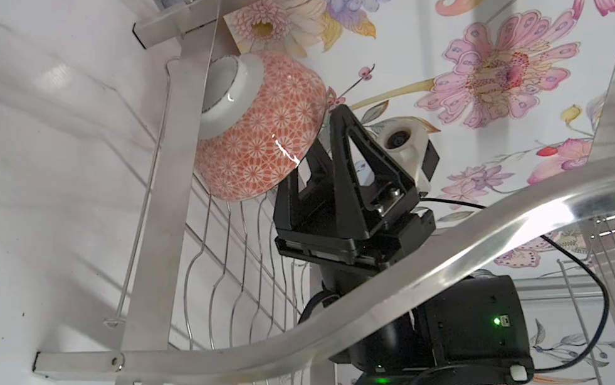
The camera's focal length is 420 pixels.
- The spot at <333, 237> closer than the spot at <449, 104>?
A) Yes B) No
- A)
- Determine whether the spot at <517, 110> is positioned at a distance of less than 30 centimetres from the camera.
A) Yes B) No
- B)
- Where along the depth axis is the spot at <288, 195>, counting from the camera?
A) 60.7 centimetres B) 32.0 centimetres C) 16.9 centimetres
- B)
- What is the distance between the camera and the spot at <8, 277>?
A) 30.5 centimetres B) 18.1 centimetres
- B)
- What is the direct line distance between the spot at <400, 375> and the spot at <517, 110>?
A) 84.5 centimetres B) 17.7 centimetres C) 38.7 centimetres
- C)
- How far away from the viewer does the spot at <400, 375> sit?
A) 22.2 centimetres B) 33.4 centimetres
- B)
